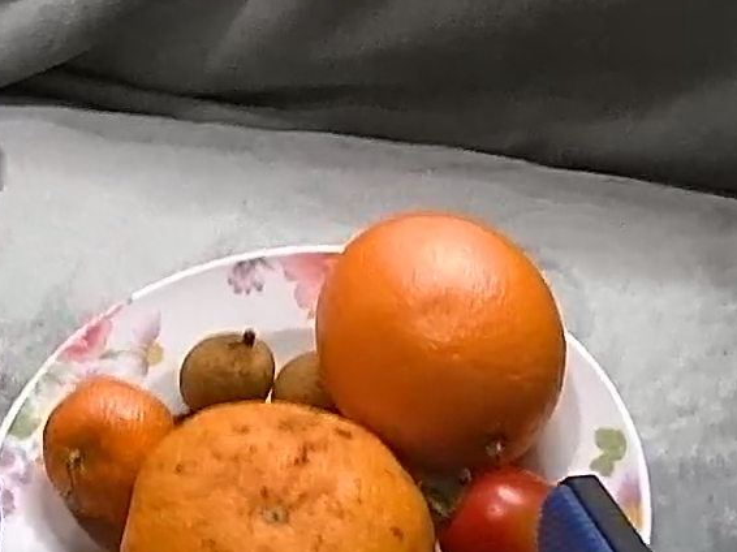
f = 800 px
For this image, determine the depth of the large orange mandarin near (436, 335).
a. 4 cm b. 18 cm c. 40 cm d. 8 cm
b. 18 cm
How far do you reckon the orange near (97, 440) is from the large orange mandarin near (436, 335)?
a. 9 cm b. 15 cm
a. 9 cm
